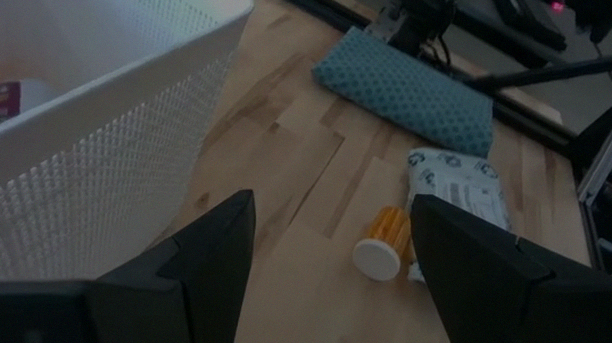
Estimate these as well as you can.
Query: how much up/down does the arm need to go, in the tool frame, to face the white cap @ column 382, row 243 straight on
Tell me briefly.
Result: Estimate: 16 centimeters down.
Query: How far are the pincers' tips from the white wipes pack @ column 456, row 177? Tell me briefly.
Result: About 41 centimeters straight-line.
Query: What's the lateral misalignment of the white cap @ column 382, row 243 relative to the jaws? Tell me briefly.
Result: 7 centimeters to the right, roughly.
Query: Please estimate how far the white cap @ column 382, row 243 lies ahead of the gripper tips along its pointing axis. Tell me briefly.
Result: 20 centimeters from the fingertips.
